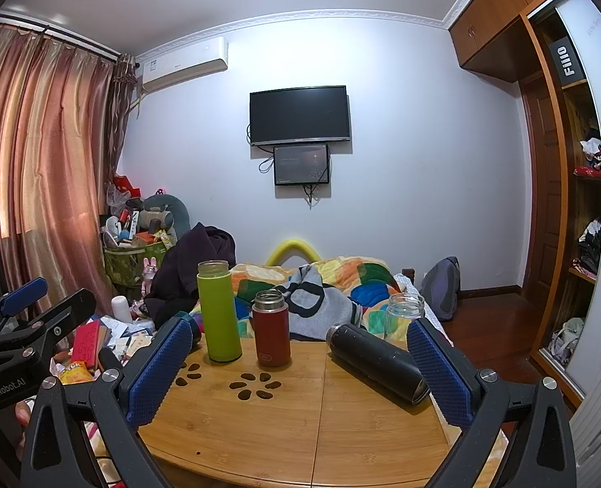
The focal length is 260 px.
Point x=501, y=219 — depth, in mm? 1729 mm
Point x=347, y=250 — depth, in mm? 1945 mm
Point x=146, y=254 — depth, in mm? 1618 mm
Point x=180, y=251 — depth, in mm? 1108 mm
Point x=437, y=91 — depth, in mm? 1597 mm
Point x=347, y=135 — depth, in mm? 1717 mm
